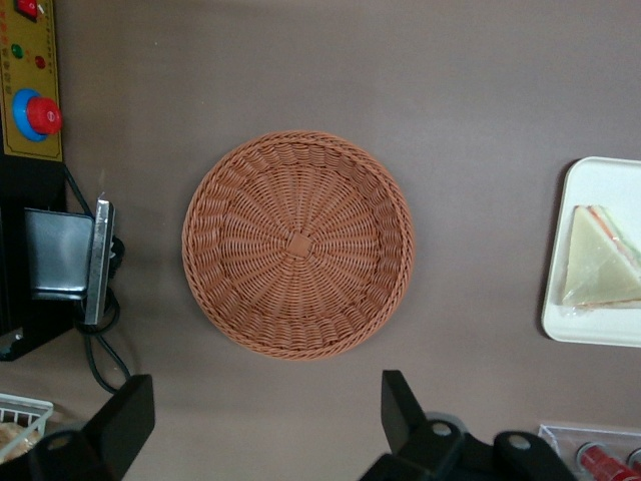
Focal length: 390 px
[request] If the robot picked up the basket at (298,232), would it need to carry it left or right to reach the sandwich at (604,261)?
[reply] Right
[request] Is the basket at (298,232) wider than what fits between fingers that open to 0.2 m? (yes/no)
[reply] Yes
